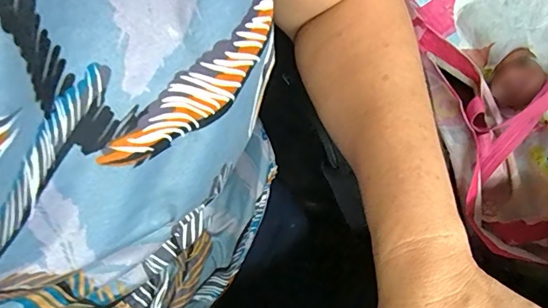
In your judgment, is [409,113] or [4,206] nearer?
[4,206]

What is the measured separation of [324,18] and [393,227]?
0.488 feet

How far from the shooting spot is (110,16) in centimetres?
21.0

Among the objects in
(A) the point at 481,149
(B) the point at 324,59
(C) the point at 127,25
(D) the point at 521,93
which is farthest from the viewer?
(D) the point at 521,93

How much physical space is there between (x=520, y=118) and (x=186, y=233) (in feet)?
1.159

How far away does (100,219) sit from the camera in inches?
10.15

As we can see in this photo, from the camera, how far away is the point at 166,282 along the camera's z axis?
343 mm

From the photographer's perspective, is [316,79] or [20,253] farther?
[316,79]

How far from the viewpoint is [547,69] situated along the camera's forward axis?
0.467 metres

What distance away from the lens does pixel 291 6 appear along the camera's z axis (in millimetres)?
291

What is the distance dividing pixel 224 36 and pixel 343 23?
100 mm

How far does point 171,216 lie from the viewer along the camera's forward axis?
28.1cm

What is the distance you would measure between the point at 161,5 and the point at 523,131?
39.3 centimetres

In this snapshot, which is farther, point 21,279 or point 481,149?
point 481,149

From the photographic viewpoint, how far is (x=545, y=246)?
40.5 cm

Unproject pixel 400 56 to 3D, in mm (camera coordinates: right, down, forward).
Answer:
(81, -61, 273)

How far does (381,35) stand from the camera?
276 millimetres

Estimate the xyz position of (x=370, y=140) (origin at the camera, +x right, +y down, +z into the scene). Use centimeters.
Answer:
(5.7, -0.8, 25.1)

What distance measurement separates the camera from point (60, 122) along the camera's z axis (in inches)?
8.86

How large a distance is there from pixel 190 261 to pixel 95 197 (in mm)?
115

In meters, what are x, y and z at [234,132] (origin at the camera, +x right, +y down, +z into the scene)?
(-0.021, -0.012, 0.270)

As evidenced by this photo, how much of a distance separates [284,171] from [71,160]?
0.250 meters

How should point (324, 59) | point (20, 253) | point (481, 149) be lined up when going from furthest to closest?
point (481, 149) → point (324, 59) → point (20, 253)
